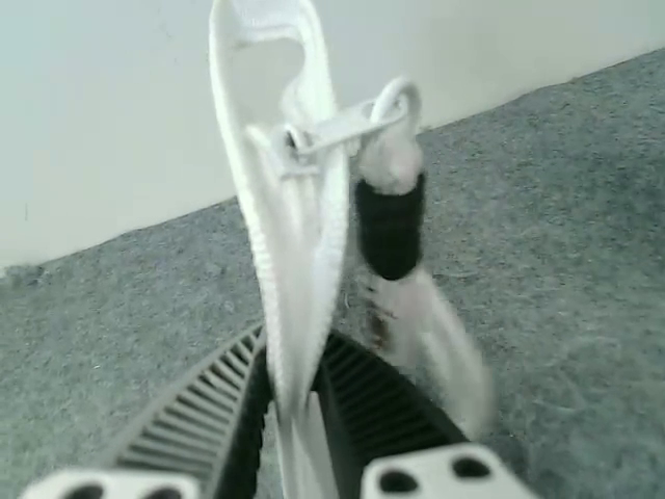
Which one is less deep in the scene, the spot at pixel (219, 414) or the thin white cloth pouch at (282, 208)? The spot at pixel (219, 414).
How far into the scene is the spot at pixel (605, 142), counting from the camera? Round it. Roughly 31 cm.
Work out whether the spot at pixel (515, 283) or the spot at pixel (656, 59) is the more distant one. The spot at pixel (656, 59).
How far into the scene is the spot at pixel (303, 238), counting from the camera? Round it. Roughly 12 cm.
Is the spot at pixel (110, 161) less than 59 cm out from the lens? Yes.
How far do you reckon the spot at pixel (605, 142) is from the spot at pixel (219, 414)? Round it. Roughly 32 cm.
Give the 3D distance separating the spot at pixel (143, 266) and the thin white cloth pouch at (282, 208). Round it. Roughly 25 cm.
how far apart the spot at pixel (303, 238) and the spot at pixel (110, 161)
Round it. Roughly 37 cm.
